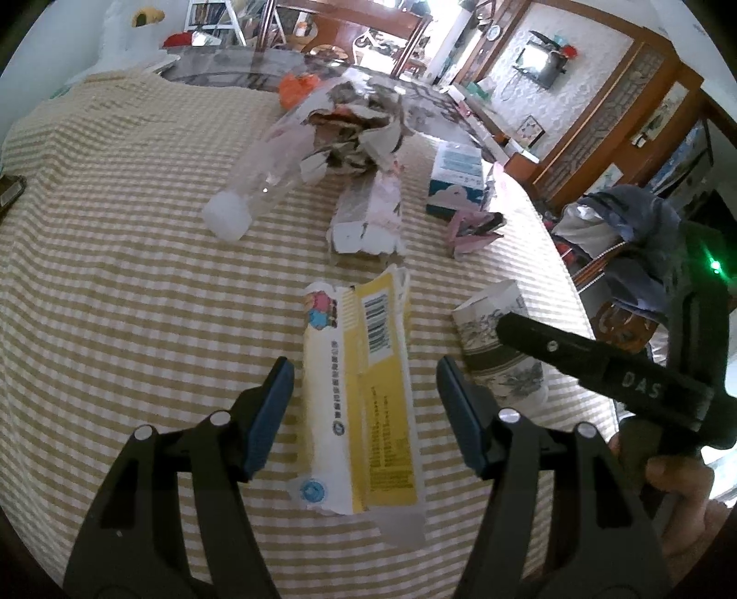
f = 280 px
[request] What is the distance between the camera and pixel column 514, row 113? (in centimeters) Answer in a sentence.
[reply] Pixel column 514, row 113 sits 242.8 cm from the camera.
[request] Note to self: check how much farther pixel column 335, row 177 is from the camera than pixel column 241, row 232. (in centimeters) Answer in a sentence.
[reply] In this image, pixel column 335, row 177 is behind pixel column 241, row 232 by roughly 7.4 cm.
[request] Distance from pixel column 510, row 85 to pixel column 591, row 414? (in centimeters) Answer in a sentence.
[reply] The vector from pixel column 591, row 414 to pixel column 510, row 85 has a length of 370.7 cm.
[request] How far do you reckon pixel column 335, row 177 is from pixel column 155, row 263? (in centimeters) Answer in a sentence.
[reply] The real-world distance between pixel column 335, row 177 and pixel column 155, row 263 is approximately 16.6 cm.
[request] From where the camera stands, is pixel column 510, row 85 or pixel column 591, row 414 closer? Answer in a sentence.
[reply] Of the two, pixel column 510, row 85 and pixel column 591, row 414, the one nearest the camera is pixel column 591, row 414.
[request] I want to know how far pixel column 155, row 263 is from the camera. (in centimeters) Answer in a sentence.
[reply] Pixel column 155, row 263 is at a depth of 14.1 cm.
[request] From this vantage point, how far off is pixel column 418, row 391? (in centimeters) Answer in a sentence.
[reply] Pixel column 418, row 391 sits 16.3 cm from the camera.
